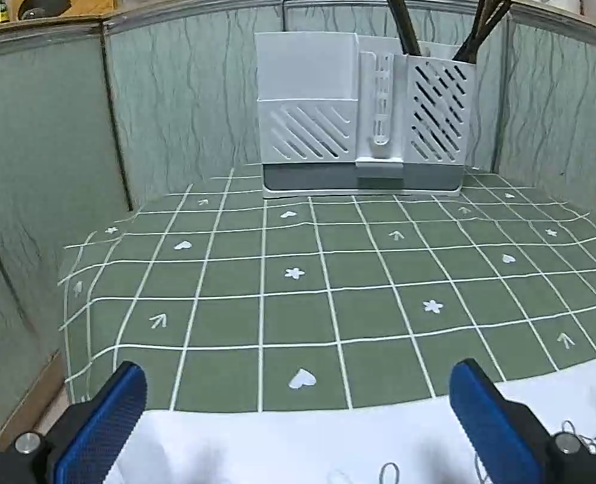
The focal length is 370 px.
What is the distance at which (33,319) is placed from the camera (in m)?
0.601

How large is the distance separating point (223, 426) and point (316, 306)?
10.9cm

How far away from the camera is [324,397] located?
0.186 meters

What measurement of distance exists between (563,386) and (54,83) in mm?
911

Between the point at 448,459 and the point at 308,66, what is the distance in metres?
0.363

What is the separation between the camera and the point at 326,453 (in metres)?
0.153

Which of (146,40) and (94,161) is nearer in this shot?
(146,40)

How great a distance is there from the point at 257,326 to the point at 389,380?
0.092 m

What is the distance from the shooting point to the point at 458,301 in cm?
24.9

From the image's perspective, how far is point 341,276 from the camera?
27.9 cm

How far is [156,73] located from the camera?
29.20 inches

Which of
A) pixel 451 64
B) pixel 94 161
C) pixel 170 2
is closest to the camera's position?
pixel 451 64

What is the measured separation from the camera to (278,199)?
409mm

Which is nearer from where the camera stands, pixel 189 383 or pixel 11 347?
pixel 189 383

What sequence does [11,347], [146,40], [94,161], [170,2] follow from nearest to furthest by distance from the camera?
[11,347]
[170,2]
[146,40]
[94,161]

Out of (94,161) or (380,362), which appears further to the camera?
(94,161)

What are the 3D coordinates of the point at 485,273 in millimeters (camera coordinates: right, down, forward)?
(156, 24, 276)

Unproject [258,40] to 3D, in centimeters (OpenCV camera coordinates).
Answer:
(-4.1, -21.3, 34.5)

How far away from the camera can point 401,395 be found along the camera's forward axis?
18.4 cm

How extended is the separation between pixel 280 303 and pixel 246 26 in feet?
2.119

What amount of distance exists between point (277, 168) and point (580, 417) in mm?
359

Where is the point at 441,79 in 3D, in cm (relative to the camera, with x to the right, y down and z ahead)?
(15.3, -17.6, 34.7)

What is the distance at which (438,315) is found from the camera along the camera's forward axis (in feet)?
0.780
